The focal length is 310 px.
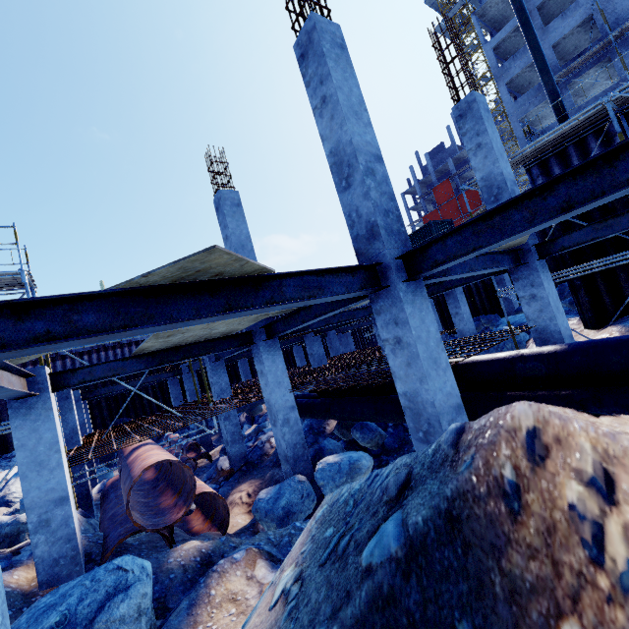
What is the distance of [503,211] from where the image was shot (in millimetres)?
3486

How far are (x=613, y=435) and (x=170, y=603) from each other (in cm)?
626

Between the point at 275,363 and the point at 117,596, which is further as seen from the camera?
the point at 275,363

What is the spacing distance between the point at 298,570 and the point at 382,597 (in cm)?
55

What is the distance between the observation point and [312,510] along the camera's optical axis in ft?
25.3

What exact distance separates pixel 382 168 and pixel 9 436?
2645cm

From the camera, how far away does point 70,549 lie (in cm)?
562

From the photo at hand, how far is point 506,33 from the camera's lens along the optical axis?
1198 inches

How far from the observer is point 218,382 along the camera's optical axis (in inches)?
496

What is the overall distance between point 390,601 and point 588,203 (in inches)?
137

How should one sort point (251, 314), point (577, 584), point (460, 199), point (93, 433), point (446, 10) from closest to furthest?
1. point (577, 584)
2. point (251, 314)
3. point (93, 433)
4. point (446, 10)
5. point (460, 199)

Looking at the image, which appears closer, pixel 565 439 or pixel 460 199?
pixel 565 439

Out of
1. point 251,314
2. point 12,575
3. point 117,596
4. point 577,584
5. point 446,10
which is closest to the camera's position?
point 577,584

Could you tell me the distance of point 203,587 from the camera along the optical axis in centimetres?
432

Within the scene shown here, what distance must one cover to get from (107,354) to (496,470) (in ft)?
90.3

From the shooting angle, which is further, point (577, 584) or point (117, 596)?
point (117, 596)

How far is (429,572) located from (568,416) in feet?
1.50

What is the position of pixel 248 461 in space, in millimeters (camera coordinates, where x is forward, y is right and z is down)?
(12305, -2596, 5749)

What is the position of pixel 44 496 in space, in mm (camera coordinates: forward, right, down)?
(5605, -4808, 3249)

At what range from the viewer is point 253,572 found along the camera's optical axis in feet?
14.7

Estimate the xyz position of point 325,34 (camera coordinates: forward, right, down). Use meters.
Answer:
(5.00, 0.18, -4.45)

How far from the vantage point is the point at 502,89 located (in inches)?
1238

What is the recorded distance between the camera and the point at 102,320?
2695 millimetres
